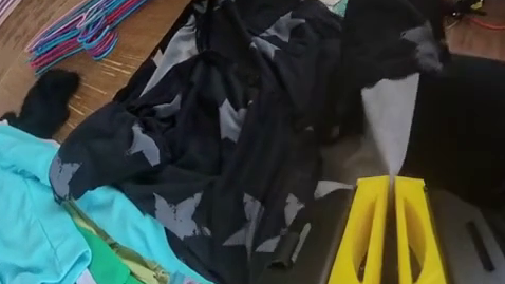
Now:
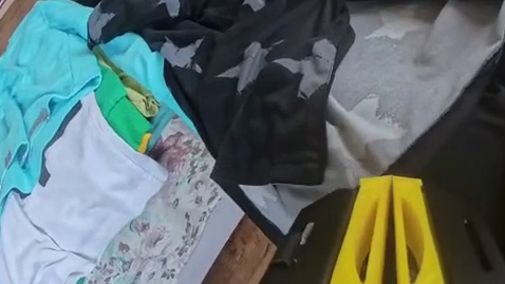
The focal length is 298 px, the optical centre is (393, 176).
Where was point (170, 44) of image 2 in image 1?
[163, 203]
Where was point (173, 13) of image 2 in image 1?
[154, 161]
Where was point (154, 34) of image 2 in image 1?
[139, 190]
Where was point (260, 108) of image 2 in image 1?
out of view
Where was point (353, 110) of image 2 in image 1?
hidden
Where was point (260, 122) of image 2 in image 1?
out of view
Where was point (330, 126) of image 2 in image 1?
out of view
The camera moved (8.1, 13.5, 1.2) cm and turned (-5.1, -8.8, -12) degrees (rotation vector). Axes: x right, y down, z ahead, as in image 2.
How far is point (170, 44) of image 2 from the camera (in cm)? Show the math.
In image 1: (163, 203)
Lens distortion: too large to triangulate
Estimated depth ~ 31.8 cm
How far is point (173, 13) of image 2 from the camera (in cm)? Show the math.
In image 1: (154, 161)
Lens distortion: too large to triangulate
Estimated depth ~ 32.5 cm
